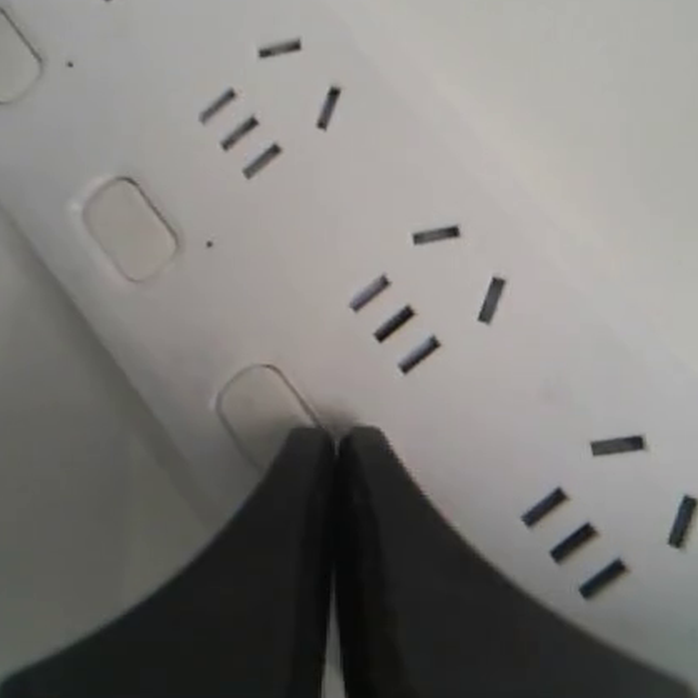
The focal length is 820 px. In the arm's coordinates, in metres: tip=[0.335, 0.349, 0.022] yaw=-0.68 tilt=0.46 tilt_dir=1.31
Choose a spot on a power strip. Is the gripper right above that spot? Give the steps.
Power strip: pixel (344, 280)
Where the gripper would land: (363, 494)
Gap right in the picture: about 0.000 m
Gap up in the picture: about 0.037 m
Picture right, in the arm's axes = (cos(yaw), sin(yaw)) = (cos(-0.68), sin(-0.68)) = (0.778, -0.629)
Picture up, in the arm's axes = (-sin(yaw), cos(yaw)) = (0.629, 0.778)
Move = gap right * picture right + gap up * picture up = 0.000 * (0.778, -0.629) + 0.037 * (0.629, 0.778) = (0.023, 0.029) m
Target = tip + move = (0.335, 0.349) + (0.023, 0.029) = (0.358, 0.378) m
Distance to move = sqrt(0.023^2 + 0.029^2) = 0.037 m
Lined up (within 0.02 m)? 0.037 >= 0.02, so no
